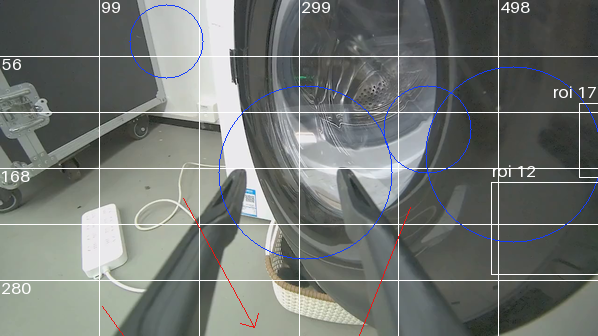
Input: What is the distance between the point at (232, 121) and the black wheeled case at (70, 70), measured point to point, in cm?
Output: 66.1
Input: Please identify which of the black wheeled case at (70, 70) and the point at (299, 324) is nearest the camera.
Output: point at (299, 324)
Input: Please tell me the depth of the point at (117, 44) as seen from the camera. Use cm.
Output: 85.8
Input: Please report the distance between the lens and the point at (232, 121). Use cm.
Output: 52.4
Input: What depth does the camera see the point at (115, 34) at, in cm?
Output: 83.9
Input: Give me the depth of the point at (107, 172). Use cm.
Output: 90.9
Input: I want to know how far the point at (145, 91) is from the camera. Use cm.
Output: 105.1
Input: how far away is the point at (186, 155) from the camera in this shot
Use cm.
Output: 102.4
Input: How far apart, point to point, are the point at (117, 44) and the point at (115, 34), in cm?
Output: 3.8
